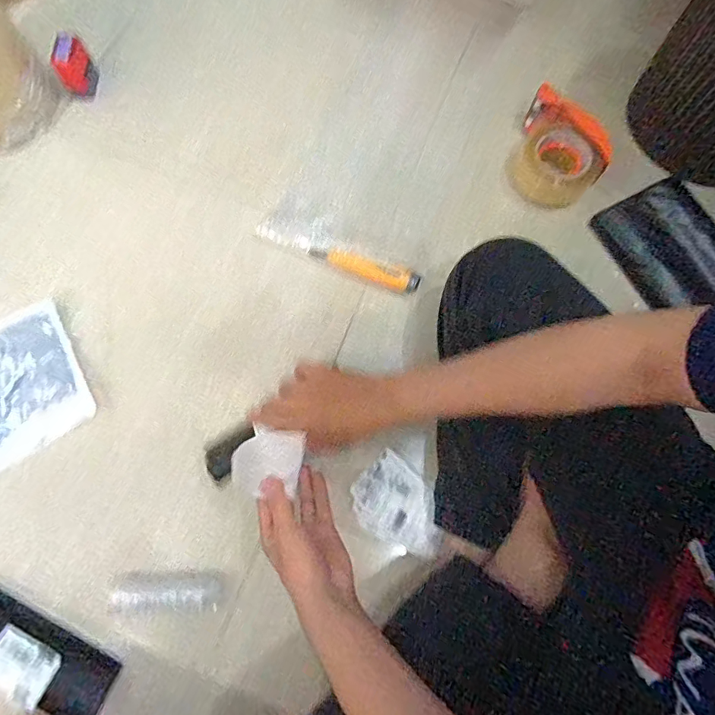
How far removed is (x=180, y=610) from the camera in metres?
0.591

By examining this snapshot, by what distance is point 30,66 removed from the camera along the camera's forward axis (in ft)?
2.249

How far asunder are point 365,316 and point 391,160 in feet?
0.877

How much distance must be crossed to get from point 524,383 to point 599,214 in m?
0.436

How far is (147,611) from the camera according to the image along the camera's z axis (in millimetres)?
587

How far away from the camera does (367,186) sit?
0.744 m

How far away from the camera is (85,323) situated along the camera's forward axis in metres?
0.682

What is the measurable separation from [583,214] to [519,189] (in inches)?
4.15

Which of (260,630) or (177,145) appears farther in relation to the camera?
(177,145)

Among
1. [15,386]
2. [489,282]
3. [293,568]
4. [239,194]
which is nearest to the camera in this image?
[293,568]

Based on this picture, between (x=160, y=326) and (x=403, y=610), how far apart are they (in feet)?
1.642

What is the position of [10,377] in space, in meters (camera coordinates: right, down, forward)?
(-0.468, 0.024, 0.632)

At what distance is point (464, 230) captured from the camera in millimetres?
731

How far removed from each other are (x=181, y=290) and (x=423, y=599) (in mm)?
531

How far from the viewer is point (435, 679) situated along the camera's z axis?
0.493m

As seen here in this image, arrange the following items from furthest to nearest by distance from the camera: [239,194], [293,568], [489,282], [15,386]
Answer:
[239,194]
[15,386]
[489,282]
[293,568]

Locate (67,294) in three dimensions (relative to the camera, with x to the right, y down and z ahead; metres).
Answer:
(-0.441, -0.098, 0.703)

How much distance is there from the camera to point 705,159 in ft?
2.444

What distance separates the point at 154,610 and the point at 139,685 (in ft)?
0.269

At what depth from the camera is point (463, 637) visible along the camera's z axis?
1.696 feet

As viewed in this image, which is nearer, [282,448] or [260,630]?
[282,448]

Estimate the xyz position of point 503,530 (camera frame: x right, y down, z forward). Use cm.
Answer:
(16.3, 18.9, 56.2)

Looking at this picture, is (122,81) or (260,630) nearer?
(260,630)
